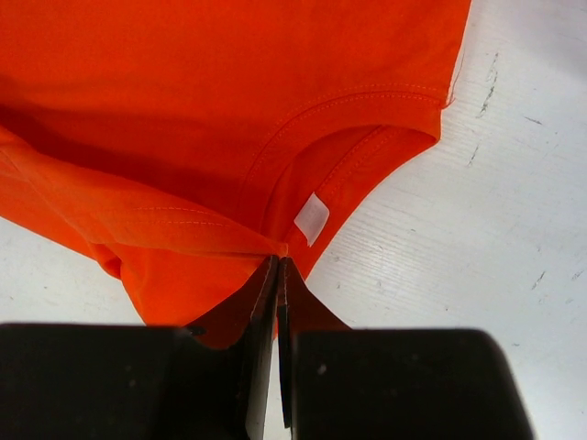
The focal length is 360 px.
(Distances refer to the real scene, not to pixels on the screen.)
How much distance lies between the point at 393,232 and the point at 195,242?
0.14m

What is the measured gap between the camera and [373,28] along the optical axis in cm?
20.7

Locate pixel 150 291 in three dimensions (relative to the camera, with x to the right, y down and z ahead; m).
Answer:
(-0.101, 0.046, 0.252)

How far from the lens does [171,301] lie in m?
0.25

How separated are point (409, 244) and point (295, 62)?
14.3 centimetres

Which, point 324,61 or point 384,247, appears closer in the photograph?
point 324,61

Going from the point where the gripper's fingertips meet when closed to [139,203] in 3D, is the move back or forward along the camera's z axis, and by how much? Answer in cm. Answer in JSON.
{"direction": "forward", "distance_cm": 6.8}

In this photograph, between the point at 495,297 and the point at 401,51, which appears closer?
the point at 401,51

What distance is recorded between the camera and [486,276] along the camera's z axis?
25.6 cm

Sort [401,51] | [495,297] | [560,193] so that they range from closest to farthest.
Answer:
[401,51] → [560,193] → [495,297]

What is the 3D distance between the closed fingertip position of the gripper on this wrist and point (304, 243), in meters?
0.11

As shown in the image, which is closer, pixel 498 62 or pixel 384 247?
pixel 498 62

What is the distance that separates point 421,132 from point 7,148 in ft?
0.89

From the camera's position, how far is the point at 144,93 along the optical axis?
234 mm

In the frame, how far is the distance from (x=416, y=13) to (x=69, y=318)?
0.35m

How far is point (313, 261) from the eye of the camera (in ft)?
0.86

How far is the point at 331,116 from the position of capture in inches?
8.83

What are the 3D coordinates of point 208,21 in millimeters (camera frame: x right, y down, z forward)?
(-52, -124, 216)

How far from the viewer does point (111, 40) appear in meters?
0.23

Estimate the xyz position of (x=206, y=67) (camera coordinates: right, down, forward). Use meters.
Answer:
(-0.055, -0.100, 0.225)

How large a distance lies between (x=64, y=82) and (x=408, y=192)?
9.58 inches

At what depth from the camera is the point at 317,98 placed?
0.22 metres

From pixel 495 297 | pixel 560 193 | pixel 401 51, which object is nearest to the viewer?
pixel 401 51

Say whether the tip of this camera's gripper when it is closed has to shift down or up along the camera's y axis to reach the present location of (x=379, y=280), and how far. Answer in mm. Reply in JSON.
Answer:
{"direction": "down", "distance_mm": 25}

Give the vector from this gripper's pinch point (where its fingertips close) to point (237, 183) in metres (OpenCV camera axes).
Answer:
(-0.033, -0.045, 0.098)

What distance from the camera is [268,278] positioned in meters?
0.12

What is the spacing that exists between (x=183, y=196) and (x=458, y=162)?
18.8 cm
